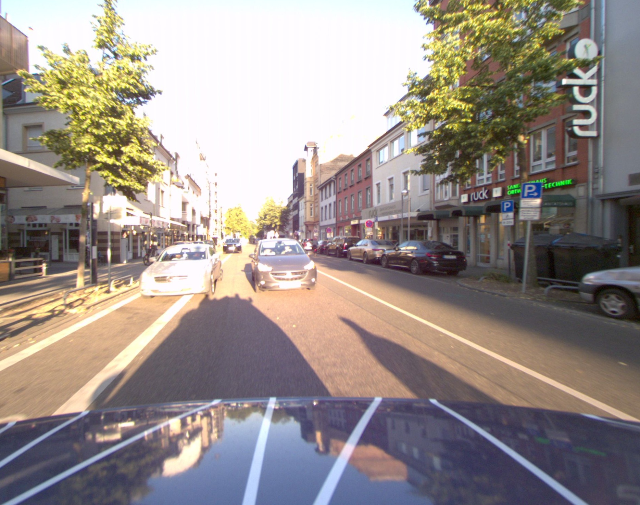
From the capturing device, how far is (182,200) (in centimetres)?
3315

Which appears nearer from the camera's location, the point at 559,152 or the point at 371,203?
the point at 559,152

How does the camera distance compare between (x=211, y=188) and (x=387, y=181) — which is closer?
(x=387, y=181)

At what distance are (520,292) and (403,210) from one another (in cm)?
1111

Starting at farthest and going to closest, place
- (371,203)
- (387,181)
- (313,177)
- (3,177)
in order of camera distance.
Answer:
(313,177)
(371,203)
(387,181)
(3,177)

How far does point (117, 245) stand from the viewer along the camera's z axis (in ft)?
60.4

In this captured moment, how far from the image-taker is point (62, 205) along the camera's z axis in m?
17.9

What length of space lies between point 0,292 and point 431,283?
1410 centimetres

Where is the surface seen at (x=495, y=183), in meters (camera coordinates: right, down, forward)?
(7.86, -3.19, 15.61)

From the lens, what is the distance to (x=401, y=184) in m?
24.5

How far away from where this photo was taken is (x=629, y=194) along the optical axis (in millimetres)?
10842

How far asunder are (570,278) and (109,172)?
13214 mm

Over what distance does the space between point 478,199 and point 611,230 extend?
5.53 metres

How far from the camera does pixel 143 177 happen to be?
26.3ft

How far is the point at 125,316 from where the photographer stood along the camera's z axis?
6.44 m

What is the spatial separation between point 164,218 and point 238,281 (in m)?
22.8

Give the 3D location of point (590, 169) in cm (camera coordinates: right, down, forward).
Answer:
(878, -278, 1176)

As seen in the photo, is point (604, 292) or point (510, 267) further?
point (510, 267)

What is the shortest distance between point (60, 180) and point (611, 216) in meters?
18.3

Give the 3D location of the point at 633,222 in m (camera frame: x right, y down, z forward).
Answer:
(9.35, -0.94, 11.06)

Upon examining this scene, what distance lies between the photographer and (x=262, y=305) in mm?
7408

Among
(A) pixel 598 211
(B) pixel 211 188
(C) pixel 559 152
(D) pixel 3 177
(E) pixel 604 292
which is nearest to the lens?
(E) pixel 604 292

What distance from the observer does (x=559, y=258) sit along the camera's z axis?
393 inches
